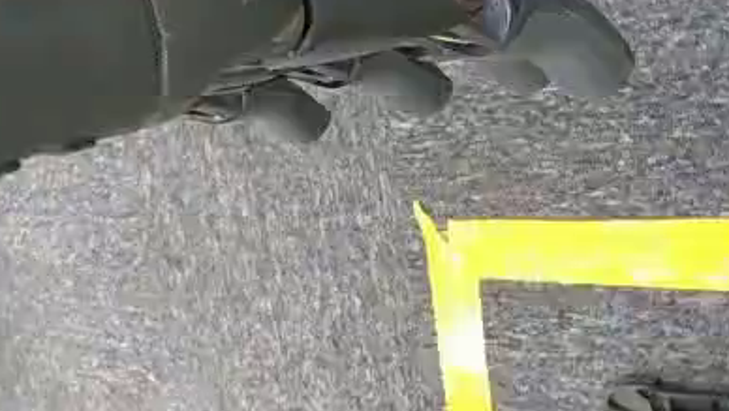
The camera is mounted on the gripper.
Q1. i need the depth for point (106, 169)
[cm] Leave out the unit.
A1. 126.3

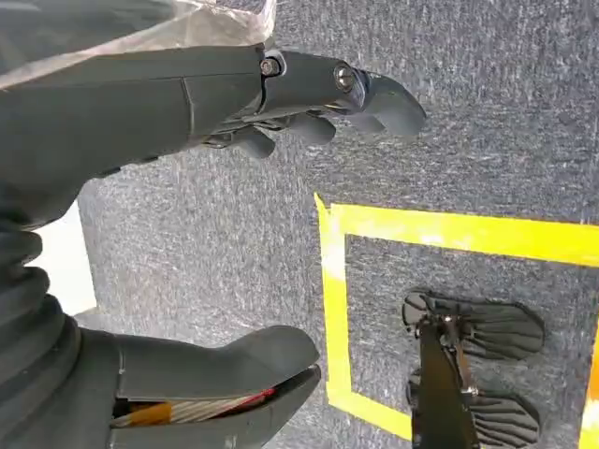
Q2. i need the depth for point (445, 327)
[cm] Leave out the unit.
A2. 66.8

